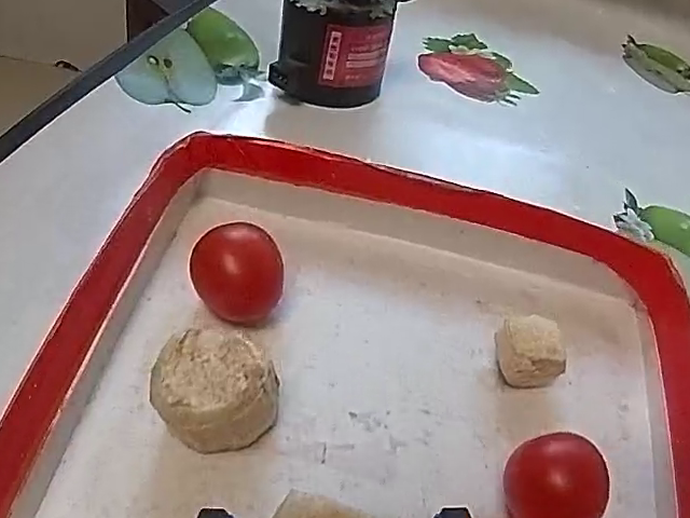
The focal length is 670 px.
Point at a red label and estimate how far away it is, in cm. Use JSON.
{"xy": [339, 49], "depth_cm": 30.2}
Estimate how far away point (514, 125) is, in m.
0.343
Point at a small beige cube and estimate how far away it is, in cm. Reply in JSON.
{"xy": [529, 351], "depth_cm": 21.0}
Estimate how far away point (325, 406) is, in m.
0.213
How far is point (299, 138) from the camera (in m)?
0.309
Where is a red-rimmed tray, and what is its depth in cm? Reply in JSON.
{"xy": [576, 233], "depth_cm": 24.9}
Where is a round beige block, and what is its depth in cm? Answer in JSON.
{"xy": [215, 389], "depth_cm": 18.0}
